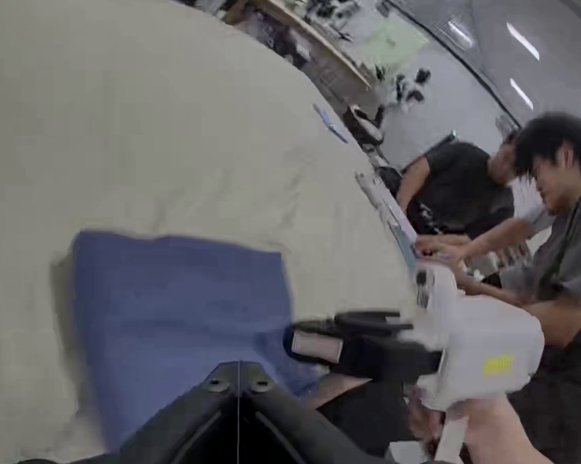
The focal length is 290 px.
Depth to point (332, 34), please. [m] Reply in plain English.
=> The camera is separated from point (332, 34) by 3.931 meters.
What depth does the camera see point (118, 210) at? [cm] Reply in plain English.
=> In this image, the depth of point (118, 210) is roughly 23.0 centimeters.
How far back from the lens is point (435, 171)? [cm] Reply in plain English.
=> The camera is separated from point (435, 171) by 128.9 centimeters.
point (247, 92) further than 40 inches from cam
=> no
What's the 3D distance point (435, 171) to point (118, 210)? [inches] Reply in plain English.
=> Measured point to point, point (435, 171) and point (118, 210) are 54.4 inches apart.
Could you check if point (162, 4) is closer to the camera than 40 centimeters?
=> no
